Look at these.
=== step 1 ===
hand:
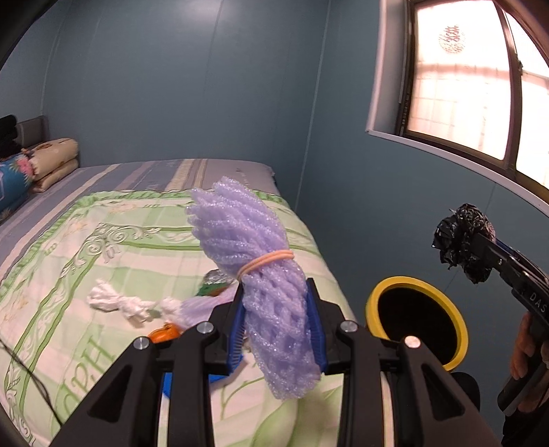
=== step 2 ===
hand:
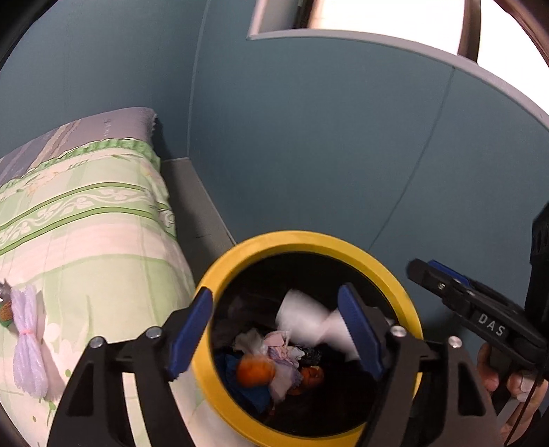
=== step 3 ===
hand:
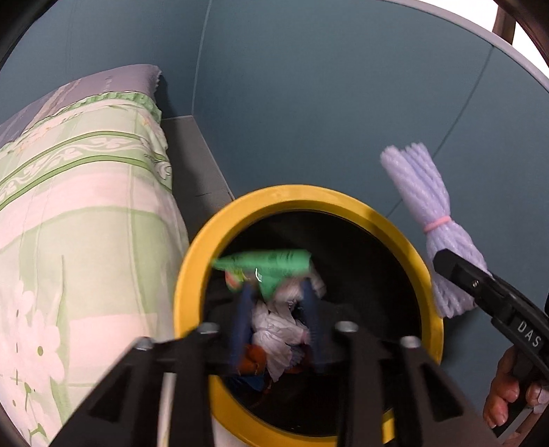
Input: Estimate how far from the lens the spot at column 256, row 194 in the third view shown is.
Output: 208 mm
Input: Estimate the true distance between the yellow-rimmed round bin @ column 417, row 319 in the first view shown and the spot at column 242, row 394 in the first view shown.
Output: 471 mm
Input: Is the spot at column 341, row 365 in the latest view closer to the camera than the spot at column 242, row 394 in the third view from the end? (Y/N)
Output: Y
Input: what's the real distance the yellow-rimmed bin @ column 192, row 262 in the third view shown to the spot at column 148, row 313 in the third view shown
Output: 63 mm
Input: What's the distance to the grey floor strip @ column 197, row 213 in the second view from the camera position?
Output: 1096 mm
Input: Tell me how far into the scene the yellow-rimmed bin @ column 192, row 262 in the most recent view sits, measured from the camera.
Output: 151 mm
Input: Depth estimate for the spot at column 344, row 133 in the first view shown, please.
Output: 1101 mm
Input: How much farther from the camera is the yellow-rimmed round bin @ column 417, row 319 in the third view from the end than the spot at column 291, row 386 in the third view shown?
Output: 139 mm
